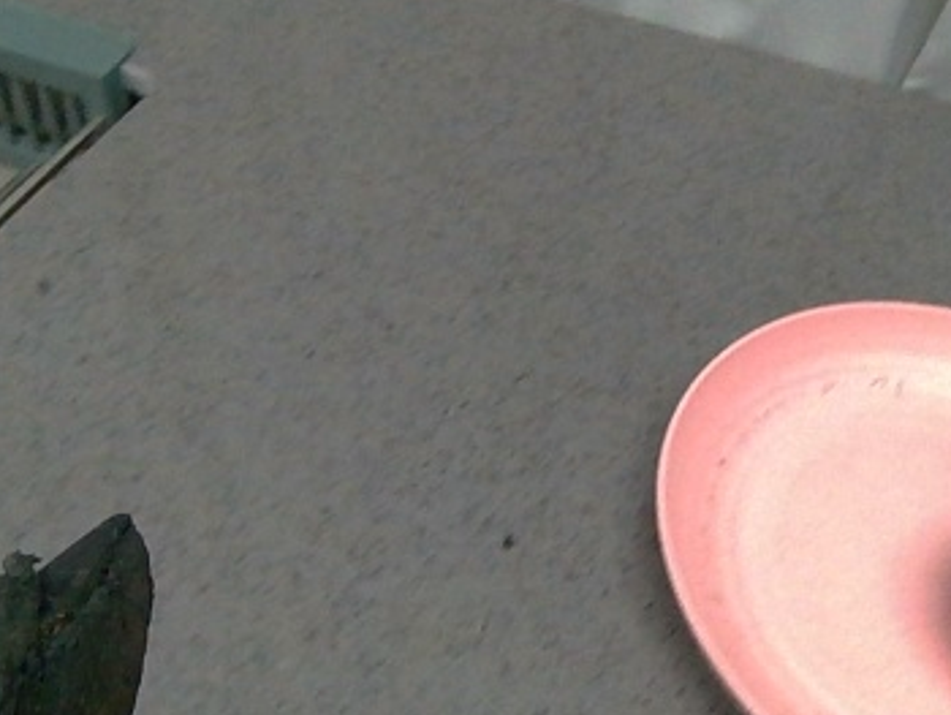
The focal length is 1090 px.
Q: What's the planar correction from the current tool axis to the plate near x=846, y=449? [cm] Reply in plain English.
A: To center the plate near x=846, y=449 on the tool axis, the gripper moves 13.0 centimeters right and 17.8 centimeters down.
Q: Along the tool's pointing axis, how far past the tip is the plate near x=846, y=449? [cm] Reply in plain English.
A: Along the gripper's pointing direction, the plate near x=846, y=449 lies ahead of the fingertips by 27.1 centimeters.
